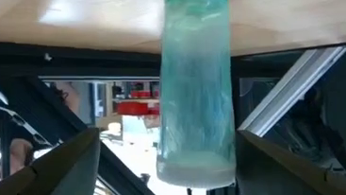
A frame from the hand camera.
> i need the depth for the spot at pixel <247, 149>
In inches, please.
~3.8 in
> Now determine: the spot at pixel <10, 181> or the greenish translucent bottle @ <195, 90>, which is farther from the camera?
the greenish translucent bottle @ <195, 90>
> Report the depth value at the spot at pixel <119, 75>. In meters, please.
~0.227 m
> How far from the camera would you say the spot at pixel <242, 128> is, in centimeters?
~32.7 cm
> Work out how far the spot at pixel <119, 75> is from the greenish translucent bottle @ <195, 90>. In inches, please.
~5.3 in
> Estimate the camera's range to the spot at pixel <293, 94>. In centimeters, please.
~30.2 cm
